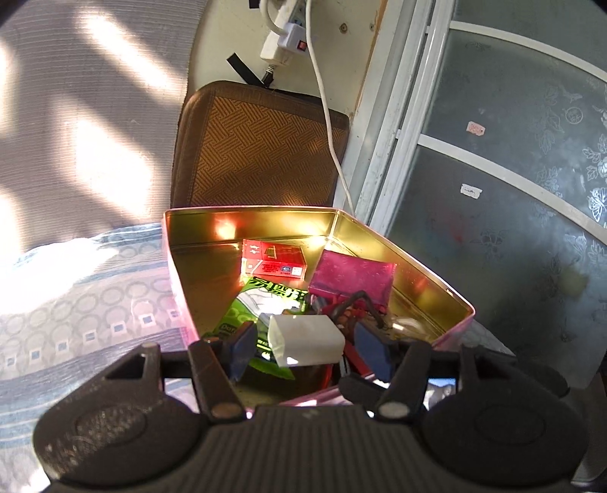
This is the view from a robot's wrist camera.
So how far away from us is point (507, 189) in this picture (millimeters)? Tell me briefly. Point (507, 189) appears at a camera distance of 393 millimeters.
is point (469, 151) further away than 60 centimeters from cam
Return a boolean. False
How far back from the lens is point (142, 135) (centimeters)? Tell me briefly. In this image, the depth of point (142, 135) is roughly 31.0 centimeters.
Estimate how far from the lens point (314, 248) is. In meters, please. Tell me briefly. Relative to the camera, point (314, 248) sits at a depth of 0.499 meters.
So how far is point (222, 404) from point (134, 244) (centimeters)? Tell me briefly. The distance from point (222, 404) to point (134, 244) is 39.0 centimeters.
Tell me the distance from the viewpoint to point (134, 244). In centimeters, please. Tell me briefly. Point (134, 244) appears at a camera distance of 36.4 centimeters.
